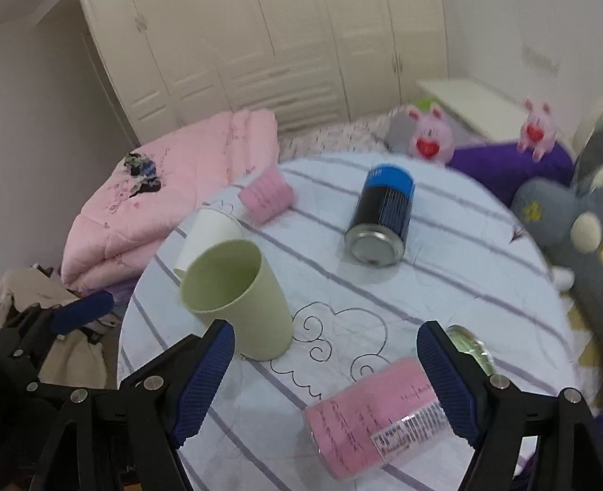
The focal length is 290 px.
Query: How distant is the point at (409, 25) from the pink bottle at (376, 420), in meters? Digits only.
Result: 2.096
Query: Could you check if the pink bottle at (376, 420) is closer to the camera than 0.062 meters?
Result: Nope
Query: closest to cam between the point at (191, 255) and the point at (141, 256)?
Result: point at (191, 255)
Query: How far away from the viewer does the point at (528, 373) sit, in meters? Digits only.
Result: 0.174
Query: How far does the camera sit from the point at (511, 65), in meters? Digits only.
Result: 0.910
